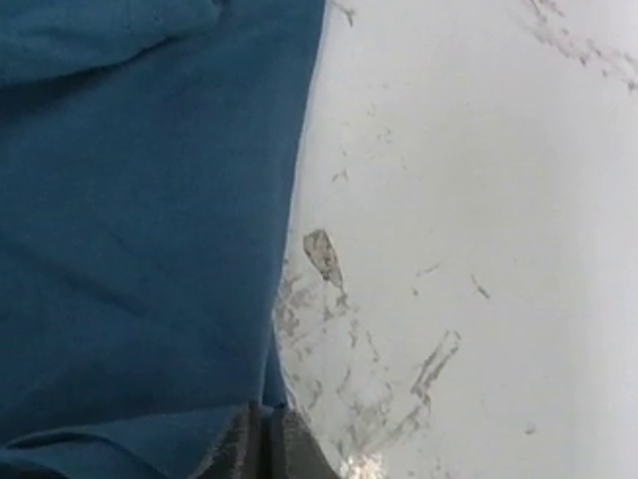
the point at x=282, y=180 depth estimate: 18.6 centimetres
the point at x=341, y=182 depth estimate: 19.5 centimetres
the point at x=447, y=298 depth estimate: 19.4 centimetres
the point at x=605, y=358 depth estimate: 19.6 centimetres
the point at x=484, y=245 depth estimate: 19.7 centimetres
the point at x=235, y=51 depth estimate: 18.9 centimetres
